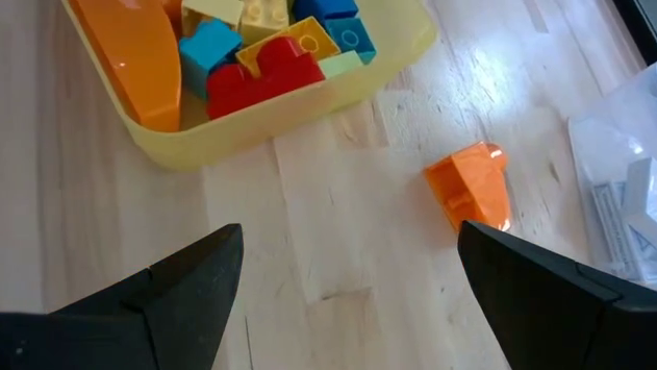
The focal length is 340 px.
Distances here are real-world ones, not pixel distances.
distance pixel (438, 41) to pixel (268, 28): 174 millimetres
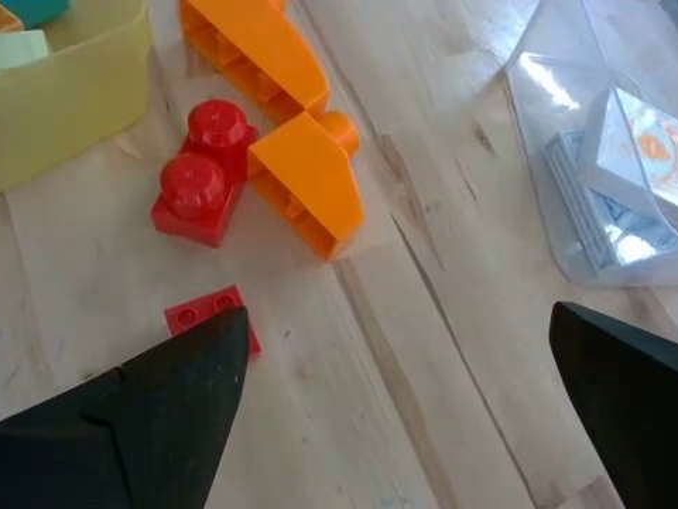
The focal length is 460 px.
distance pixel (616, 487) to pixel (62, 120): 247 millimetres
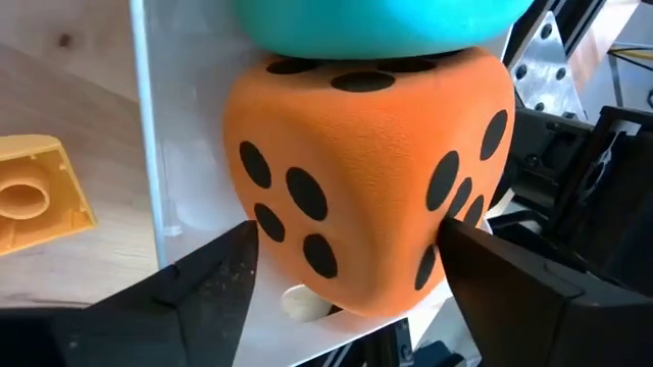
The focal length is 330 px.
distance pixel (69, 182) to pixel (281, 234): 70 millimetres
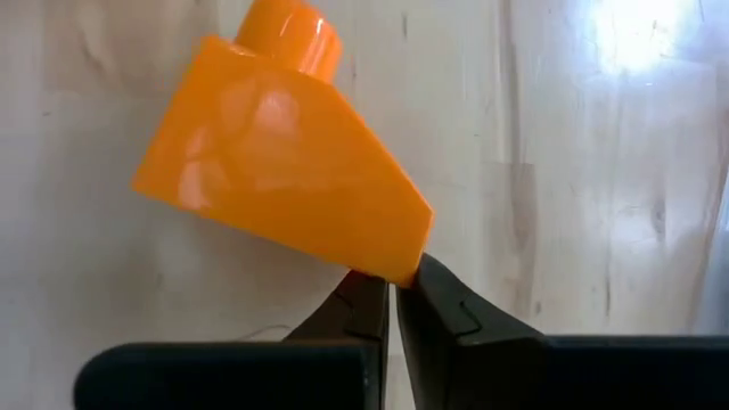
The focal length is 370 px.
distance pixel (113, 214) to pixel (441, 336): 92 millimetres
